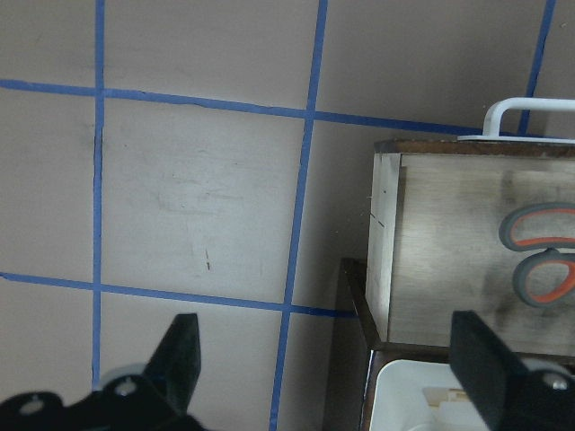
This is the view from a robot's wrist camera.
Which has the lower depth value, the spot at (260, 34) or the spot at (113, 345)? spot at (260, 34)
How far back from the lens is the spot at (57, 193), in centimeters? 49.9
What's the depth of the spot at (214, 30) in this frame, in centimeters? 45.7
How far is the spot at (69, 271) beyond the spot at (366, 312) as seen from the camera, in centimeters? 15.5
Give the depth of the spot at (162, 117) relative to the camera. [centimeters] 47.7
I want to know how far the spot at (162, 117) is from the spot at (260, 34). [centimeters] 14.3
